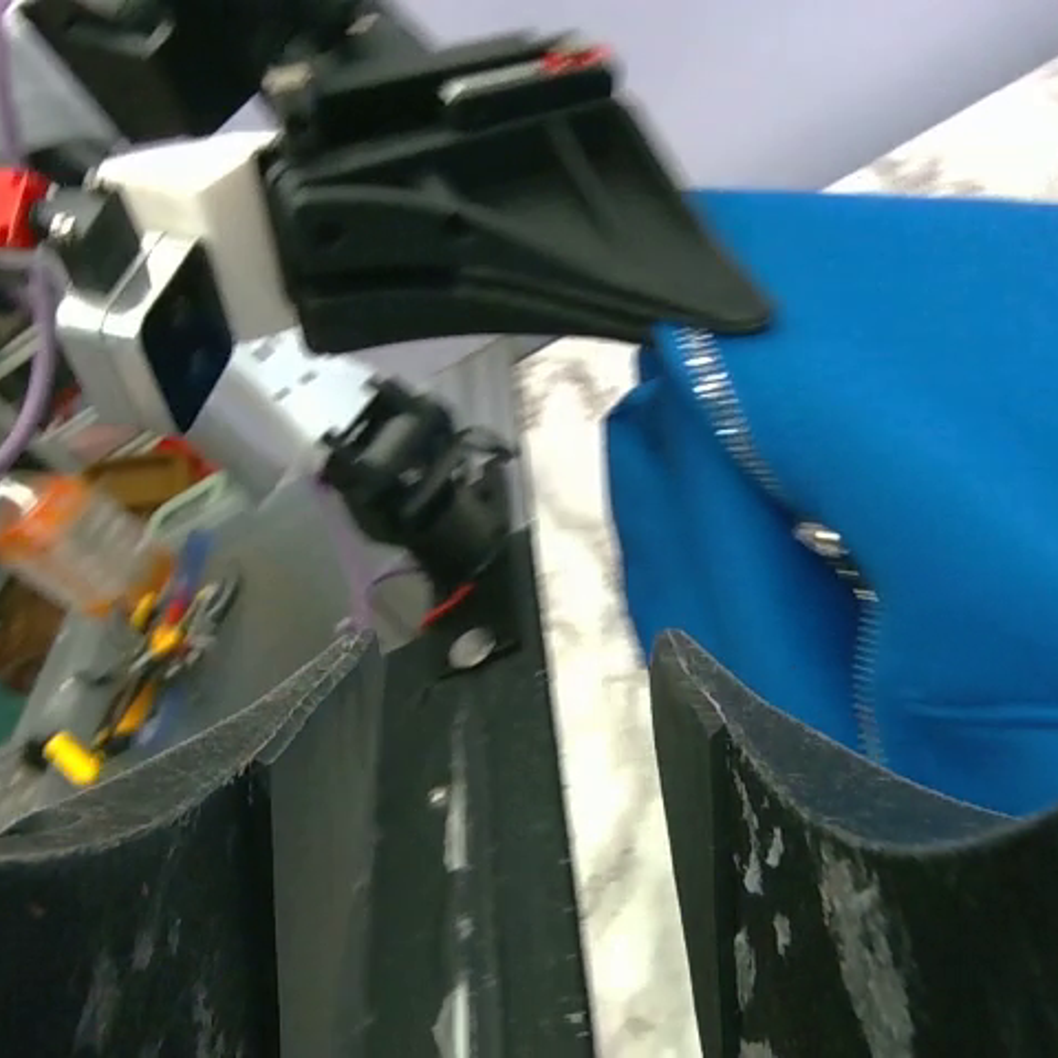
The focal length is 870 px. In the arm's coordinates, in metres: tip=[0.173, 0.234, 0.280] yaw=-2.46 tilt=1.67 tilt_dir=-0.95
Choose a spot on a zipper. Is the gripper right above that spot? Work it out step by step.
Zipper: pixel (699, 347)
Going straight down, the gripper lands: below the picture
Offset right in the picture ≈ 0.040 m
Offset up in the picture ≈ 0.095 m
Picture right, in the arm's axes = (cos(yaw), sin(yaw)) = (cos(-2.46), sin(-2.46)) = (-0.777, -0.630)
Picture up, in the arm's axes = (-sin(yaw), cos(yaw)) = (0.630, -0.777)
Move = offset right × picture right + offset up × picture up = 0.040 × (-0.777, -0.630) + 0.095 × (0.630, -0.777) = (0.029, -0.099) m
Goal = tip + move = (0.173, 0.234) + (0.029, -0.099) = (0.202, 0.135) m
Distance to move = √(0.029² + (-0.099)²) = 0.103 m
Lined up (within 0.02 m)? 0.103 ≥ 0.02, so no
